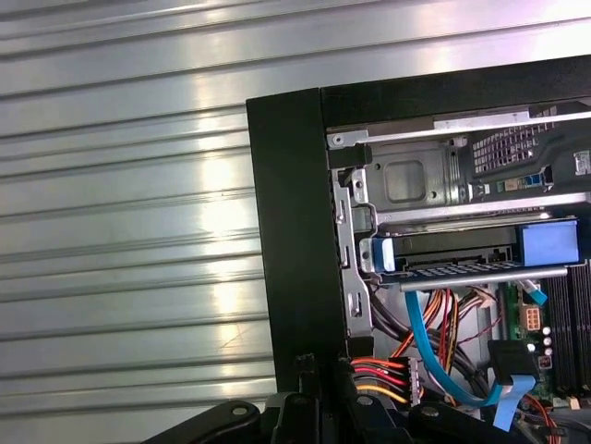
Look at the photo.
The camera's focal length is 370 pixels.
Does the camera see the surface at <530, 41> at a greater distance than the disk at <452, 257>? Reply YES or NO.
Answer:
YES
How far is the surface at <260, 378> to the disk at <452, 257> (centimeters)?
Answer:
24.1 centimeters
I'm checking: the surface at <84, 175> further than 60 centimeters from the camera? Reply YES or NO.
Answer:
NO
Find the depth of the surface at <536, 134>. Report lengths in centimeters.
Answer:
22.5 centimeters
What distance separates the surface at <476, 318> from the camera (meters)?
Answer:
0.336 meters
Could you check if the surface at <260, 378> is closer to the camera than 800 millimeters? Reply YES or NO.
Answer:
YES
